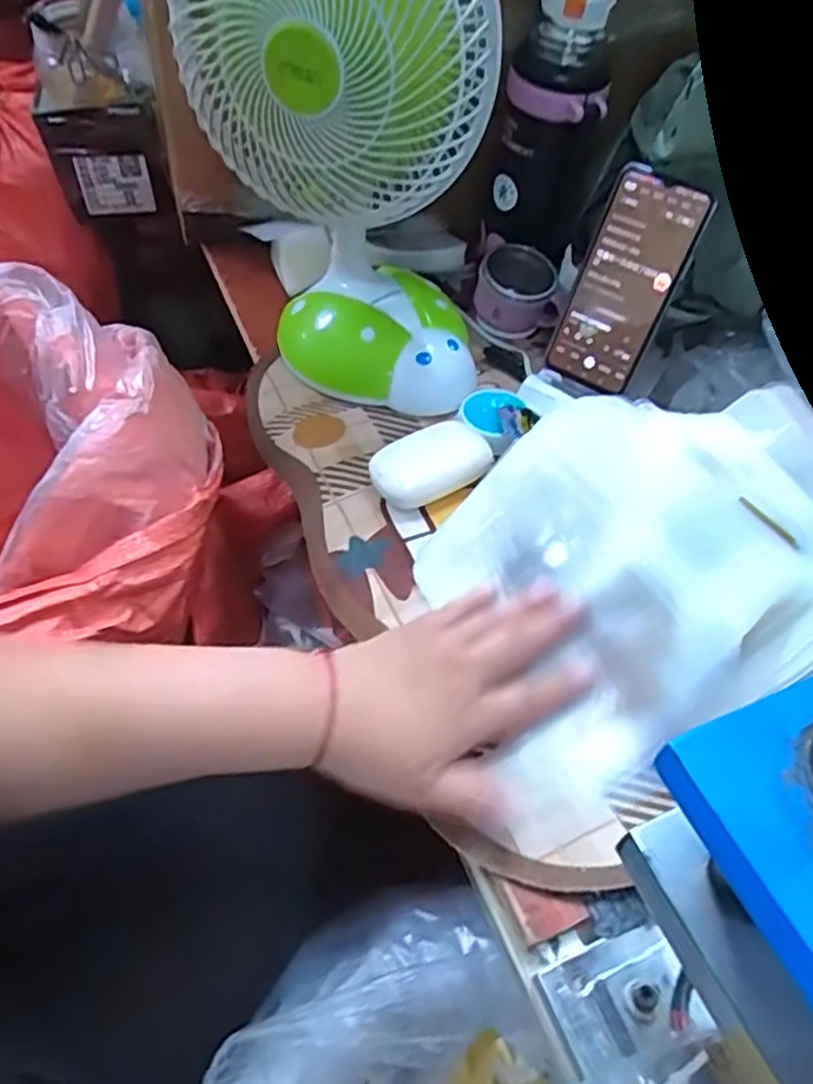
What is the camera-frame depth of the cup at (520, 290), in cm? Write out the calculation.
Opposite edges: (515, 243), (515, 339)
Actual size parallel to the image plane ≈ 8.9 cm
Size in the image = 339 - 243 = 96 px
Focal length ≈ 720 px
Distance = focal length × actual size / size in the image = 720 × 8.9 / 96 = 66.8 cm
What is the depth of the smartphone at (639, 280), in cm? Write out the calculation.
Opposite edges: (671, 180), (575, 397)
Actual size parallel to the image plane ≈ 18.4 cm
Size in the image = √((671 - 575)² + (397 - 180)²) = 237 px
Distance = focal length × actual size / size in the image = 720 × 18.4 / 237 = 55.9 cm
